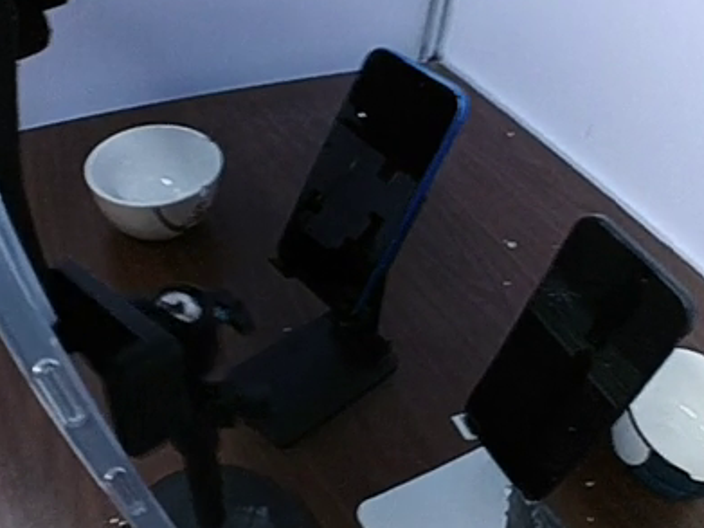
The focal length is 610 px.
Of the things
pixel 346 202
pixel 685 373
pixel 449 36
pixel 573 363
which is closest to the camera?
pixel 573 363

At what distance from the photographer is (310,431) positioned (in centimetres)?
40.0

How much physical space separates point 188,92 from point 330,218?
484 mm

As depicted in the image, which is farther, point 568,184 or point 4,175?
point 568,184

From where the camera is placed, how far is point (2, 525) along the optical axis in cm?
31.5

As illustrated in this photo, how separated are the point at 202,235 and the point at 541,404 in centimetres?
34.4

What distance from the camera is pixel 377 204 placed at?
0.334 meters

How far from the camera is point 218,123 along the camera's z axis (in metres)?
0.664

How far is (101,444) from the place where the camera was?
14.1 centimetres

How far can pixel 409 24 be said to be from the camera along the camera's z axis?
0.866 meters

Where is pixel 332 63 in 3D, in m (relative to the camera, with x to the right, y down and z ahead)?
(-0.030, -0.287, 0.848)

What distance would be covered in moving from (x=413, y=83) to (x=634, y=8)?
432 millimetres

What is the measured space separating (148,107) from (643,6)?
58.0 centimetres

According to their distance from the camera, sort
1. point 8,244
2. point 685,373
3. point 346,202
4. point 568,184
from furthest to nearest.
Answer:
point 568,184 → point 685,373 → point 346,202 → point 8,244

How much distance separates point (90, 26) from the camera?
62.5 cm

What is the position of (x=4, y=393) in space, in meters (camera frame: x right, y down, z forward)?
(-0.247, 0.097, 0.383)

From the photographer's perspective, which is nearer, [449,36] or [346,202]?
[346,202]

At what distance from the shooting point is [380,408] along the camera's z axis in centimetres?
42.4

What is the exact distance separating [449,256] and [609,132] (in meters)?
0.289

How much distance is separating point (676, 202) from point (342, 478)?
1.569ft

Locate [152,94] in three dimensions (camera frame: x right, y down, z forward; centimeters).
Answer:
(-25.4, -20.9, 72.2)

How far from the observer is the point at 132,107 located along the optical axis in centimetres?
67.1
